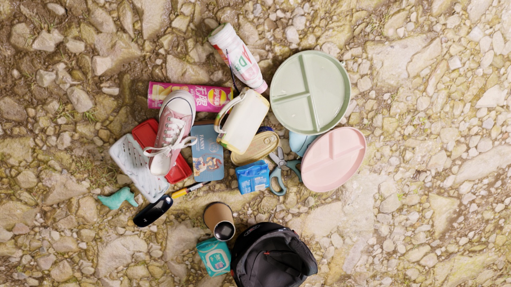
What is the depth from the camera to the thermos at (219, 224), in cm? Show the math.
Opposite edges: (219, 201), (219, 240)
True span across the line of sight ~ 11.5 cm
Span in pixels = 240 - 201 = 39 px
Focal length ~ 370 px
Distance = focal length * true span / span in pixels = 370 * 11.5 / 39 = 109.1 cm
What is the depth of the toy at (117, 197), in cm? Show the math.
Opposite edges: (102, 203), (133, 193)
True span across the line of sight ~ 9.4 cm
Span in pixels = sqrt((133 - 102)**2 + (203 - 193)**2) = 33 px
Distance = focal length * true span / span in pixels = 370 * 9.4 / 33 = 105.4 cm
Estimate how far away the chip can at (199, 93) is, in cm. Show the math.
Opposite edges: (147, 91), (233, 97)
True span across the line of sight ~ 22.1 cm
Span in pixels = sqrt((233 - 147)**2 + (97 - 91)**2) = 86 px
Distance = focal length * true span / span in pixels = 370 * 22.1 / 86 = 95.1 cm
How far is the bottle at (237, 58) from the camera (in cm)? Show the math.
Opposite edges: (216, 28), (263, 92)
True span across the line of sight ~ 20.4 cm
Span in pixels = sqrt((263 - 216)**2 + (92 - 28)**2) = 79 px
Distance = focal length * true span / span in pixels = 370 * 20.4 / 79 = 95.5 cm
